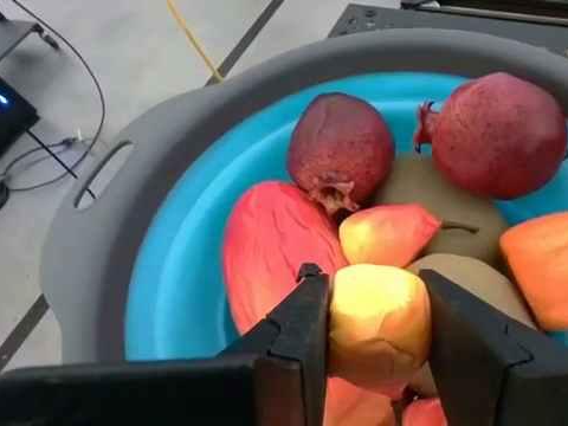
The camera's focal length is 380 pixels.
How wide does the yellow-red fruit at pixel (375,317) measure? (Unit: millimeters) Number only. 23
Depth of the yellow-red fruit at pixel (375,317) from the viewer? (Unit: millimeters) Number only. 83
